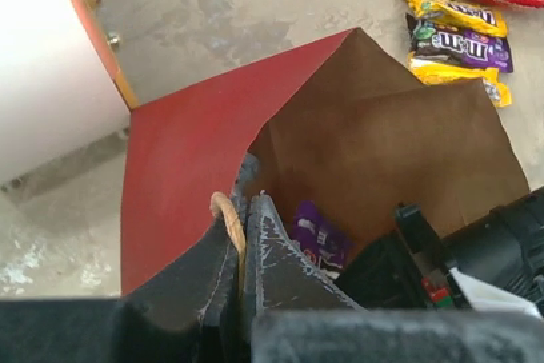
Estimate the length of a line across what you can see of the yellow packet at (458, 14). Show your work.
Actual size: about 12.4 cm
Endpoints: (407, 2), (505, 25)
Apparent size = sqrt((505 - 407)^2 + (25 - 2)^2) = 101 px
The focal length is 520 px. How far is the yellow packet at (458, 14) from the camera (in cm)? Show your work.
Depth = focal length * actual size / apparent size = 520 * 12.4 / 101 = 63.8 cm
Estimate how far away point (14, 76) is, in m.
0.36
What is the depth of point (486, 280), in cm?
24.6
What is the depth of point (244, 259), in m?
0.10
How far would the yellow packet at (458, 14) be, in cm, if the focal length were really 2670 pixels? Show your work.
Depth = focal length * actual size / apparent size = 2670 * 12.4 / 101 = 327.8 cm
